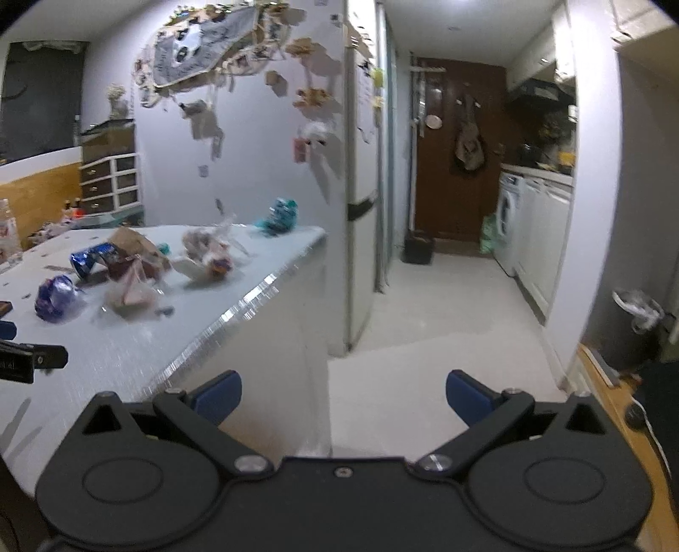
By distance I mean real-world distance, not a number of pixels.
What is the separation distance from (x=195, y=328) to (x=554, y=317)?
1688 millimetres

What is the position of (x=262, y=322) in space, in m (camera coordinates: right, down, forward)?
(-0.119, 0.039, 0.428)

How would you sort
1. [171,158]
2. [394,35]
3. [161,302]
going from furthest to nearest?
1. [394,35]
2. [171,158]
3. [161,302]

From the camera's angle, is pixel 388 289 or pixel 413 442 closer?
pixel 413 442

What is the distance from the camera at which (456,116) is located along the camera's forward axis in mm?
2673

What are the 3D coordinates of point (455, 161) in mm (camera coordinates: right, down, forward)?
(1088, -1342, 2872)

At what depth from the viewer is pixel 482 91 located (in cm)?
249.6

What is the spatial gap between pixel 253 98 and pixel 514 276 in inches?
91.16

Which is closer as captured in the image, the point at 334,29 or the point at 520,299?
the point at 334,29

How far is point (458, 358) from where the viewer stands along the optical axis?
148.9cm

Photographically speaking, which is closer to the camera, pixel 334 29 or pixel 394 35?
pixel 334 29

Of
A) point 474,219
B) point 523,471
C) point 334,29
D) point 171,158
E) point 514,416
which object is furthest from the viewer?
point 474,219

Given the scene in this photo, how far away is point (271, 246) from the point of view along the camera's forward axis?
1.937ft

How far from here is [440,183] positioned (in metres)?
2.991

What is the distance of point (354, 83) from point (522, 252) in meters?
1.775

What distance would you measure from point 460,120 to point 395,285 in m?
1.899

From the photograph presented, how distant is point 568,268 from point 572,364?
478 millimetres

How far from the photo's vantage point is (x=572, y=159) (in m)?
1.239

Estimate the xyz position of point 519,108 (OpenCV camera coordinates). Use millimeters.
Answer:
(1747, -1886, 2452)

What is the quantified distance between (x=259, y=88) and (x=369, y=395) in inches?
53.90

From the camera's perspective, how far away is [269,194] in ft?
4.167

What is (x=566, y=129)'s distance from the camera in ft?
6.275

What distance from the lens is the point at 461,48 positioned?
2.063 meters
